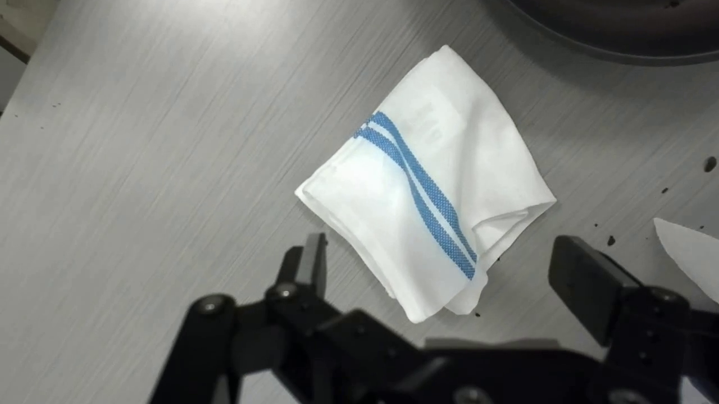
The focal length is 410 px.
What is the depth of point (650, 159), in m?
0.325
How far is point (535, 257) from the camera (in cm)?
35.6
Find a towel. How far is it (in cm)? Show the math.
Position in the image: (428, 189)
Edge pixels: (365, 263), (512, 122)
Apparent span = sqrt((512 - 365)^2 + (263 - 122)^2) = 204 px
Actual span ≈ 16.6 cm
Depth = focal length * actual span / apparent span = 410 * 16.6 / 204 = 33.4 cm
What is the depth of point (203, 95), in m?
0.331
